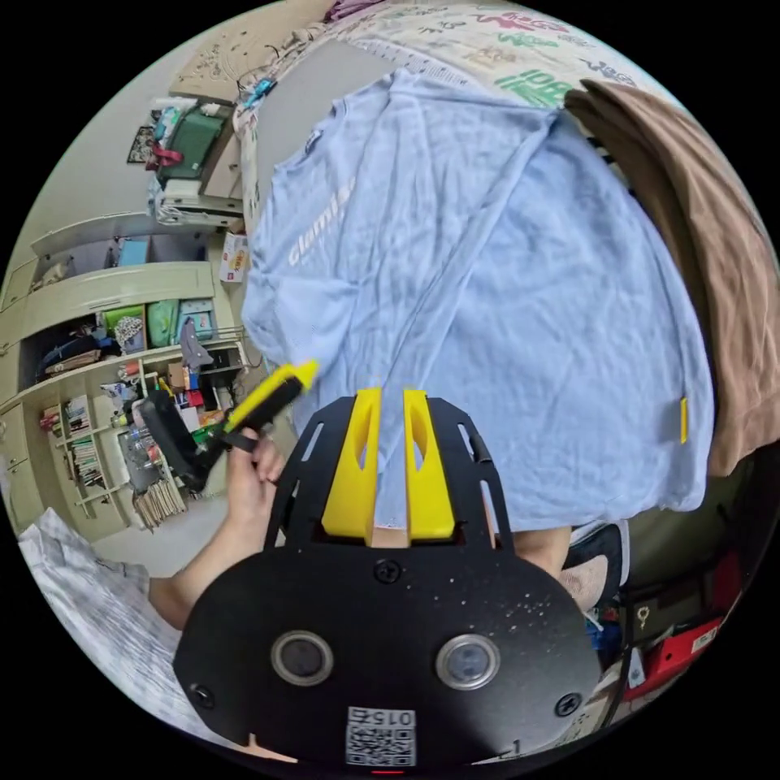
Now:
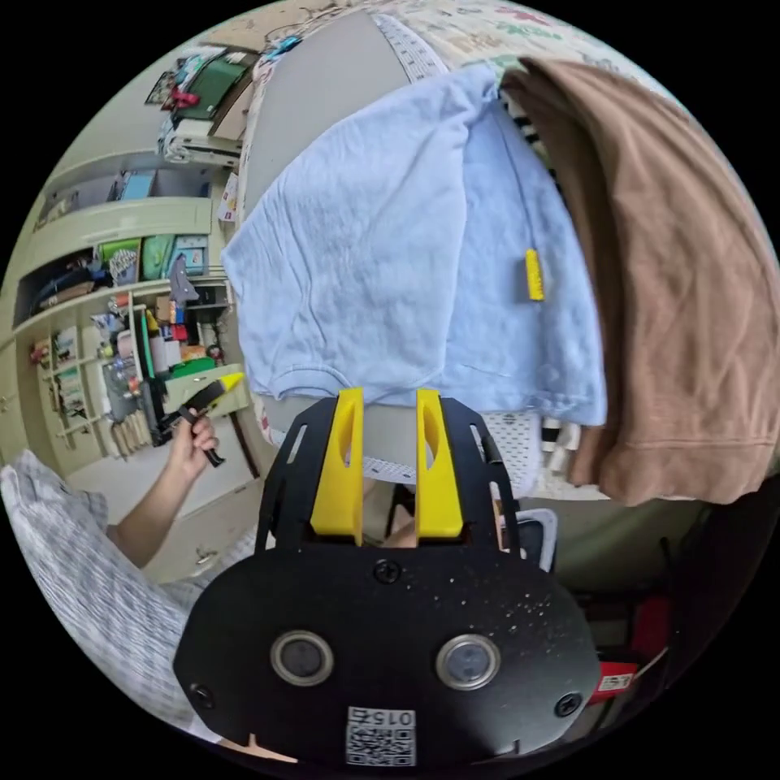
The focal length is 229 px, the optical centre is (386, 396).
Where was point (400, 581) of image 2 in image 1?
on the gripper
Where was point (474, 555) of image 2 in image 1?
on the gripper
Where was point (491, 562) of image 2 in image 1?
on the gripper
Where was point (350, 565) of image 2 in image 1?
on the gripper
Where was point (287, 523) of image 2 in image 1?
on the gripper
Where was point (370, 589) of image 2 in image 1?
on the gripper
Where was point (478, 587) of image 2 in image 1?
on the gripper
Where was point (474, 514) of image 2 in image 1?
on the gripper
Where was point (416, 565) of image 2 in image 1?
on the gripper
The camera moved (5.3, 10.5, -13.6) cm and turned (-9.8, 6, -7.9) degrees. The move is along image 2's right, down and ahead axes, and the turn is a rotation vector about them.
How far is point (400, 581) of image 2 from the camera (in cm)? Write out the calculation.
Same point in image 1: it moves with the camera, so can't triangulate
Estimated depth ≈ 4.2 cm
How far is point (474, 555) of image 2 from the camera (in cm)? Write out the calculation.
Same point in image 1: it moves with the camera, so can't triangulate
Estimated depth ≈ 4.7 cm
